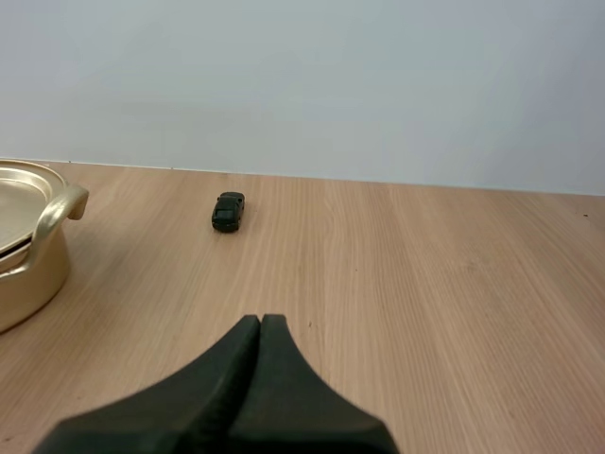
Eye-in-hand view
- What depth does the camera see the point at (417, 250) at? Answer in a sentence.
- Looking through the camera, the point at (417, 250) is about 14.6 in away.
- What's the distance between the point at (141, 264) and the small black car seen at (228, 211)? Answer in a sentence.
- The distance separating the point at (141, 264) and the small black car seen at (228, 211) is roughly 3.8 in.
- Please report how much more distance separates the camera from the point at (162, 158) than from the point at (215, 363). Answer in a sentence.
- From the viewpoint, the point at (162, 158) is farther than the point at (215, 363) by approximately 15.8 in.
- Is the camera more than 30 in away from the small black car seen at (228, 211)?
- no
- closer to camera: the point at (559, 436) or the point at (141, 264)? Answer in a sentence.
- From the camera's viewpoint, the closer of the point at (559, 436) and the point at (141, 264) is the point at (559, 436).
- What depth would a depth sensor at the camera report for the point at (274, 25)? Answer in a sentence.
- From the viewpoint of this photo, the point at (274, 25) is 15.2 in away.
